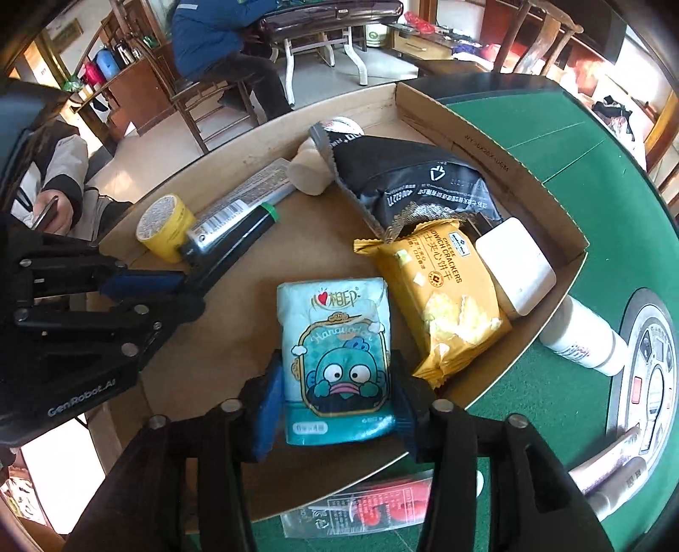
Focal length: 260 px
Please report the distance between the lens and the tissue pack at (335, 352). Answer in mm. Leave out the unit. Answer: 106
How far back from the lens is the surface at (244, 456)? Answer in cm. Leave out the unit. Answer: 6.1
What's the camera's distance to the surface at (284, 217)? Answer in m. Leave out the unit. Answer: 0.170
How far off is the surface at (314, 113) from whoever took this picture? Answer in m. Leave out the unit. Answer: 0.173
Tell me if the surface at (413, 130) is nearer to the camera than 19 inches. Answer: Yes.
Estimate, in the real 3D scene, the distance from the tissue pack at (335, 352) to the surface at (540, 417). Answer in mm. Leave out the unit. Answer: 139
